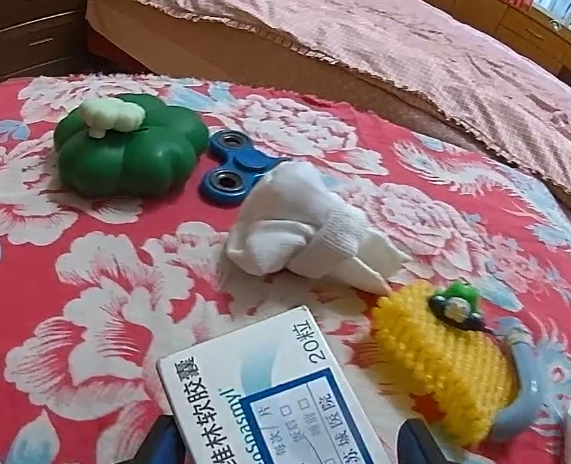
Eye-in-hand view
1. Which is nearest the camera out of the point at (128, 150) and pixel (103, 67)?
the point at (128, 150)
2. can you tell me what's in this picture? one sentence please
a green pumpkin-shaped object, a blue fidget spinner, a bundled white cloth item, a yellow beaded item with a grey-blue handle and a white medicine box sit on a red floral cloth, with a pink bedspread behind them.
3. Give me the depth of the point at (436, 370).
around 16.2 cm
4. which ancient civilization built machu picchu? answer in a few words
the inca
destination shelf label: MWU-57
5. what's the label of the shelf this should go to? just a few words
shelf MWU-57
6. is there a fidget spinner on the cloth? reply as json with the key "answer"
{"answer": "yes"}
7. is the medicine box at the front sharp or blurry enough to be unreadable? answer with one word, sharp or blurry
sharp
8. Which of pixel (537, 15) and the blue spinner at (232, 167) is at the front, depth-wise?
the blue spinner at (232, 167)
